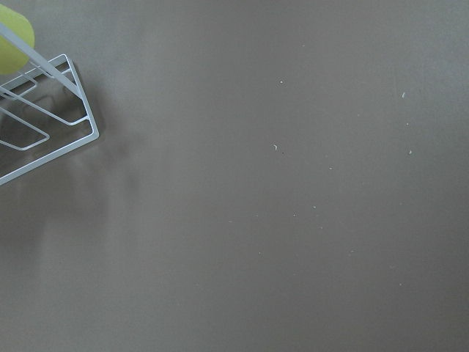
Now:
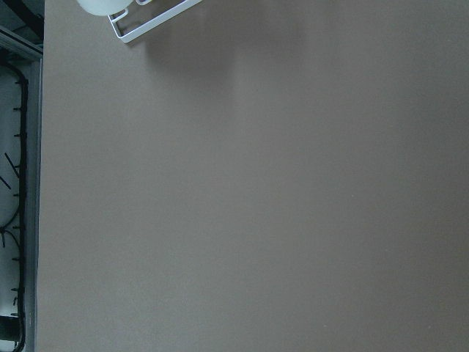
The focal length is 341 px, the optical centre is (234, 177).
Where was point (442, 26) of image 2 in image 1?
[224, 208]
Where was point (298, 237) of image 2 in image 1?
out of view
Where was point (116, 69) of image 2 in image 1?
out of view
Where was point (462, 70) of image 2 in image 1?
[241, 250]
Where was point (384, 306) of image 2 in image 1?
out of view
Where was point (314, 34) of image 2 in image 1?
[114, 212]
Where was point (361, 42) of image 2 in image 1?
[155, 220]
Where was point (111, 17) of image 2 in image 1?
out of view
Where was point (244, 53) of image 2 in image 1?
[52, 226]
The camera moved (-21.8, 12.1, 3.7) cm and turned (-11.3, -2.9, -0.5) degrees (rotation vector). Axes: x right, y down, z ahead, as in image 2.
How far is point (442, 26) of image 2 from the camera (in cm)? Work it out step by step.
Match in image 1: (224, 208)
Lens distortion: small
Corrected for the turn = (224, 208) rotated by (11.3, 2.9, 0.5) degrees = (241, 140)
Disparity in x = 241 − 442 = -201 px
Pixels from centre = 241 − 234 = 7 px
Depth = (focal length × move right − pixels from centre × move ahead) ÷ disparity = (341 × (-21.8) − 7 × 3.7) ÷ (-201) = (-7433.8 − 25.9) ÷ (-201) = -7459.7 ÷ (-201) = 37.1 cm
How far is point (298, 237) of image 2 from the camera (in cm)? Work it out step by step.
Match in image 1: out of view, so can't triangulate
Estimated depth ≈ 38.7 cm
